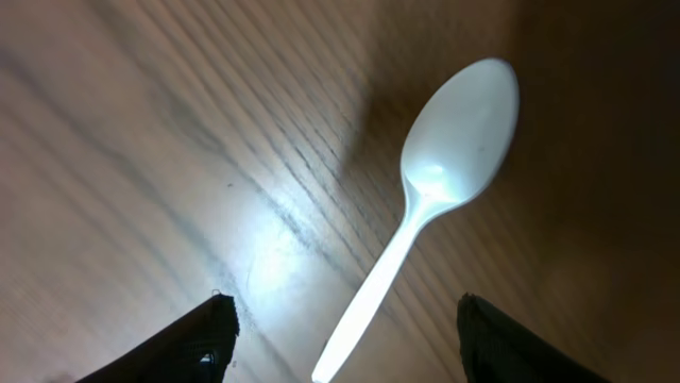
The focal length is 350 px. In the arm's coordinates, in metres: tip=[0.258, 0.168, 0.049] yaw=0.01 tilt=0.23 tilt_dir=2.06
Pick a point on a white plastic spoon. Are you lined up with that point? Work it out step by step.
White plastic spoon: at (459, 137)
Spot straight below the gripper: (355, 232)
Gap right in the picture ≈ 0.040 m
Gap up in the picture ≈ 0.044 m
Picture right, in the arm's axes = (cos(yaw), sin(yaw)) = (cos(0.01), sin(0.01)) = (1.000, 0.010)
Picture up, in the arm's axes = (-sin(yaw), cos(yaw)) = (-0.010, 1.000)
Move = gap right * picture right + gap up * picture up = 0.040 * (1.000, 0.010) + 0.044 * (-0.010, 1.000) = (0.040, 0.044) m
Goal = tip + move = (0.258, 0.168) + (0.040, 0.044) = (0.298, 0.212) m
Length of the move = sqrt(0.040^2 + 0.044^2) = 0.059 m
Lined up (within 0.02 m)? 0.059 >= 0.02, so no
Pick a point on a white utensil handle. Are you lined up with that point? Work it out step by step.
White utensil handle: at (369, 297)
Spot straight below the gripper: (355, 232)
Gap right in the picture ≈ 0.008 m
Gap up in the picture ≈ -0.031 m
Picture right, in the arm's axes = (cos(yaw), sin(yaw)) = (cos(0.01), sin(0.01)) = (1.000, 0.010)
Picture up, in the arm's axes = (-sin(yaw), cos(yaw)) = (-0.010, 1.000)
Move = gap right * picture right + gap up * picture up = 0.008 * (1.000, 0.010) + (-0.031) * (-0.010, 1.000) = (0.008, -0.031) m
Goal = tip + move = (0.258, 0.168) + (0.008, -0.031) = (0.266, 0.137) m
Length of the move = sqrt(0.008^2 + (-0.031)^2) = 0.032 m
Lined up (within 0.02 m)? 0.032 >= 0.02, so no
